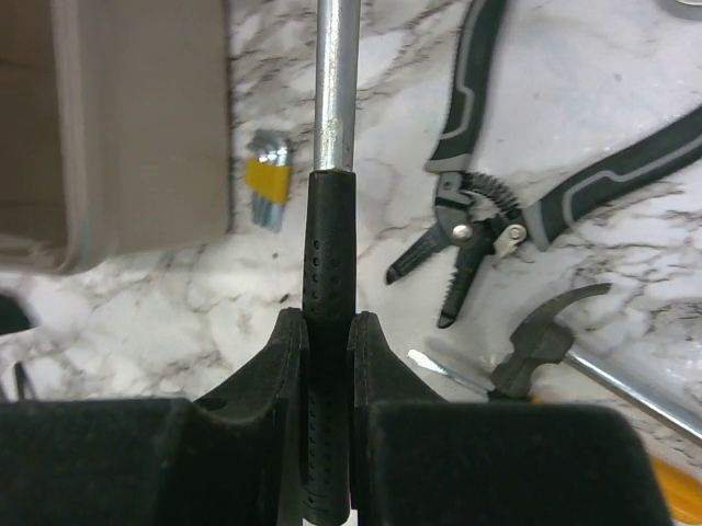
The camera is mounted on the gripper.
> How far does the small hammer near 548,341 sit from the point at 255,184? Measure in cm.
18.9 centimeters
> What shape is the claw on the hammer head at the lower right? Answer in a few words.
Curved and tapered
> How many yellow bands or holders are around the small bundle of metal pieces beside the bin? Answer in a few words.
Just one
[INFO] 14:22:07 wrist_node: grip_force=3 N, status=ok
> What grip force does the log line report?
The log line reports a grip force of 3 N.
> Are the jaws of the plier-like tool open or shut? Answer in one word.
Open
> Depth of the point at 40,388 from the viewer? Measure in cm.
47.5 centimeters
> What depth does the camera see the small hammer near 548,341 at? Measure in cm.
18.3 centimeters
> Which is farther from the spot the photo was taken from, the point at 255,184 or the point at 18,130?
the point at 18,130
